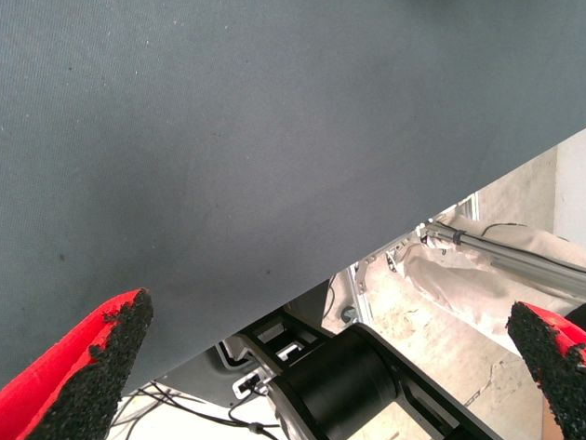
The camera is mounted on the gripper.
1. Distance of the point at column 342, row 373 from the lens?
About 482 millimeters.
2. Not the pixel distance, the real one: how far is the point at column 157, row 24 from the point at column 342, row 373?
It's about 455 millimeters.
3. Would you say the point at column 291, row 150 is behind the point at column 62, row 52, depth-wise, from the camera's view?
Yep.
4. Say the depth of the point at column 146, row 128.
163 millimeters, roughly.
